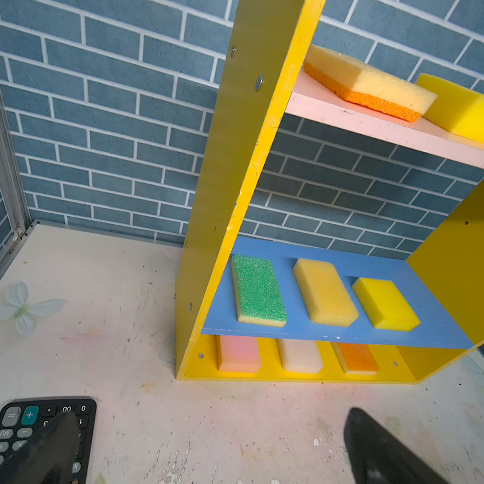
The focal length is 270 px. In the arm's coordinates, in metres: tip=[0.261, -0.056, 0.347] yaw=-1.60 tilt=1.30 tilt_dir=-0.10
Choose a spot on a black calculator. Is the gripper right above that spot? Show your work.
Black calculator: at (15, 428)
Going straight down, the gripper lands: below the image
Gap right in the image: about -0.162 m
Gap up in the image: about 0.091 m
Image right, in the arm's axes = (cos(yaw), sin(yaw)) = (cos(-1.60), sin(-1.60)) = (-0.029, -1.000)
Image up, in the arm's axes = (-sin(yaw), cos(yaw)) = (1.000, -0.029)
Move = gap right * image right + gap up * image up = -0.162 * (-0.029, -1.000) + 0.091 * (1.000, -0.029) = (0.096, 0.159) m
Target = tip + move = (0.261, -0.056) + (0.096, 0.159) = (0.357, 0.103) m
Length of the move = sqrt(0.096^2 + 0.159^2) = 0.186 m
Lined up (within 0.02 m)? 0.186 >= 0.02, so no
